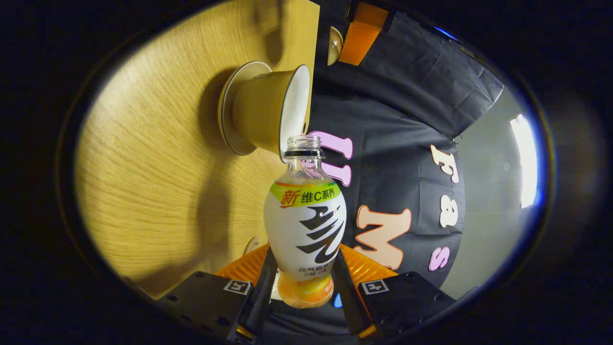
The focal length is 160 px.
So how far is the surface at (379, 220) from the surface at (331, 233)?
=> I'd say 70.3 cm.
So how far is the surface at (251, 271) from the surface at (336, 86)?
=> I'd say 104.6 cm.
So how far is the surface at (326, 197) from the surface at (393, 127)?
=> I'd say 110.1 cm.
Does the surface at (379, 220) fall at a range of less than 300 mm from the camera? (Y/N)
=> N
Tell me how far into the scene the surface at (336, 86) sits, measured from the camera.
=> It's about 81.0 cm away.
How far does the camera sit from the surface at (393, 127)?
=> Roughly 91.5 cm.
